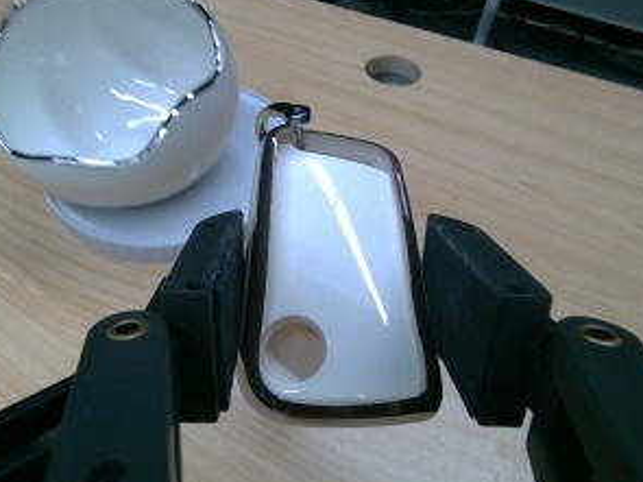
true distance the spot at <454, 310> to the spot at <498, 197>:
10.1 inches.
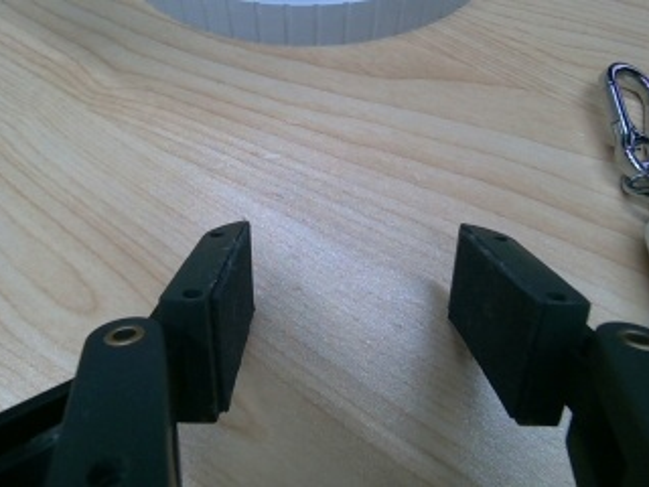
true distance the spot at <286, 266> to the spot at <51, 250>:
2.5 inches.
